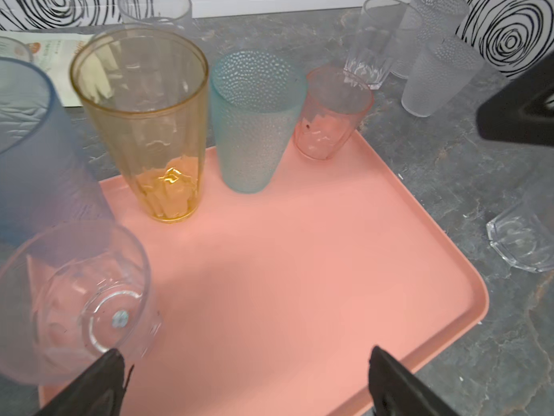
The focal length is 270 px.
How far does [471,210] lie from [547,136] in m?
0.26

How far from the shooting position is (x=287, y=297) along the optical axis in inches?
9.89

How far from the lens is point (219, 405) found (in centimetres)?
20.0

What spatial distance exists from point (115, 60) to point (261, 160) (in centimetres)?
13.2

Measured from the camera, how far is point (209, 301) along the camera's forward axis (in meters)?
0.23

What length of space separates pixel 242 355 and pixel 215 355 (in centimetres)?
2.3

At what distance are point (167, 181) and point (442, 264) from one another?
0.938 ft

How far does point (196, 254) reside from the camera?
252 millimetres

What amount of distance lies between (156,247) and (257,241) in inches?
3.89

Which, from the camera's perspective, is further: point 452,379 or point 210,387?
point 452,379

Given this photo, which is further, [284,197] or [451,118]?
[451,118]

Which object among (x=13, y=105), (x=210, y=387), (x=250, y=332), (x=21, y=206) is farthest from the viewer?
(x=250, y=332)

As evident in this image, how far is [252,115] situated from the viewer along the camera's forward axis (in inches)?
7.64

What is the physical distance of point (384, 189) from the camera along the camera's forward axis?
34.0cm

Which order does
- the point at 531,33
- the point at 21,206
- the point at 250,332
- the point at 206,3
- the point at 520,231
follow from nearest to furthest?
the point at 21,206 → the point at 250,332 → the point at 520,231 → the point at 206,3 → the point at 531,33

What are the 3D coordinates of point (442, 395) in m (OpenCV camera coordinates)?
(0.137, 0.147, 0.242)

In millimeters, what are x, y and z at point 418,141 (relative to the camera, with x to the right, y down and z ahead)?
(194, -87, 401)

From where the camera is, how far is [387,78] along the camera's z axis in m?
0.47

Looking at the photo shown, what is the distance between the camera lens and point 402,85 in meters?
0.47

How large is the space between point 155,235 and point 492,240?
37.0cm

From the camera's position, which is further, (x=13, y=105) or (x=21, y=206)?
(x=13, y=105)

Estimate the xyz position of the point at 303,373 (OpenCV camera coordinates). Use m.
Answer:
(0.020, 0.126, 0.224)

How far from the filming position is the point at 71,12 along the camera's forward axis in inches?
16.22
